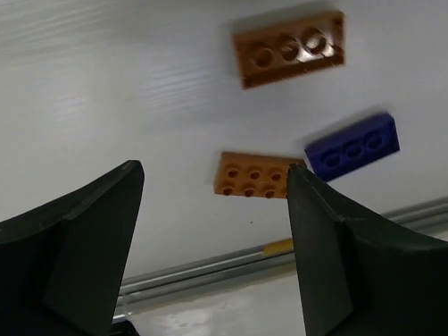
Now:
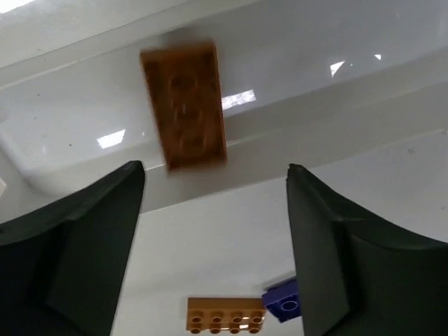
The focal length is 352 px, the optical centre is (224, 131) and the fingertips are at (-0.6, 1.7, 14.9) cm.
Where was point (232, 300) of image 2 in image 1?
[269, 158]
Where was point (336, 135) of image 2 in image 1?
out of view
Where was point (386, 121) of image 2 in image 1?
out of view
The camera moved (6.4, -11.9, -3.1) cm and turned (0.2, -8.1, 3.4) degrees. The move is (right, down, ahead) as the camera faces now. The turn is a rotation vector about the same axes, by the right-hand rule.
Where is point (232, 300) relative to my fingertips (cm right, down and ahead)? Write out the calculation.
Match in image 1: (269, 158)
Lens distortion: small
Corrected for the turn = (269, 158) rotated by (-0.2, 8.1, -3.4) degrees = (322, 156)
Disparity in y = 156 − 300 = -144 px
Pixels from centre = 156 − 131 = 25 px
Depth = (focal length × move down − pixels from centre × move ahead) ÷ disparity = (352 × (-11.9) − 25 × (-3.1)) ÷ (-144) = (-4188.8 − (-77.5)) ÷ (-144) = -4111.3 ÷ (-144) = 28.6 cm
Right of the camera = (x − centre x) × depth ÷ focal length = (232 − 224) × 28.6 ÷ 352 = 0.7 cm
Down from the camera = (y − centre y) × depth ÷ focal length = (300 − 131) × 28.6 ÷ 352 = 13.7 cm
Offset = (right, down, depth) − fingertips = (0.7, 13.7, 28.6) − (-0.6, 1.7, 14.9) = (1.3, 12.0, 13.7) cm
If I closed now, would that point be between the fingertips? no
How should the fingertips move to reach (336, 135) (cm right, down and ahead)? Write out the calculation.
Match in image 1: out of view, so can't triangulate
Depth by eye ≈ 18.8 cm
Right of the camera = (x − centre x) × depth ÷ focal length = (336 − 224) × 18.8 ÷ 352 = 6.0 cm
Down from the camera = (y − centre y) × depth ÷ focal length = (135 − 131) × 18.8 ÷ 352 = 0.2 cm
Offset = (right, down, depth) − fingertips = (6.0, 0.2, 18.8) − (-0.6, 1.7, 14.9) = (6.6, -1.5, 3.9) cm
If I closed now, would that point be between the fingertips? no
